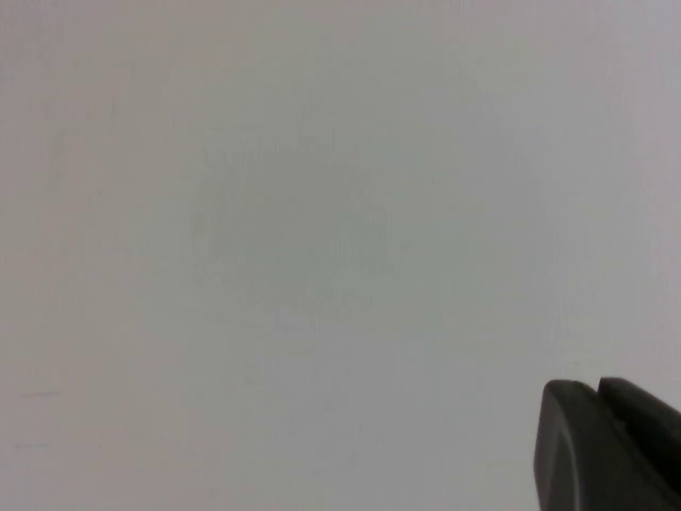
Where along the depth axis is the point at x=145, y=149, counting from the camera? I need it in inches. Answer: It's 14.6 inches away.
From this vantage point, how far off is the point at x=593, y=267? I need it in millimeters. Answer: Depth: 363 millimeters.
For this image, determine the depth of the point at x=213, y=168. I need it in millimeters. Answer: About 369 millimeters.
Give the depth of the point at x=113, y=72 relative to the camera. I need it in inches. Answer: 14.6 inches or so.
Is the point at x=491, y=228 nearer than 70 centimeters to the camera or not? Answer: yes
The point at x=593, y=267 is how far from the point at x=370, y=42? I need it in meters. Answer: Close to 0.178 meters.
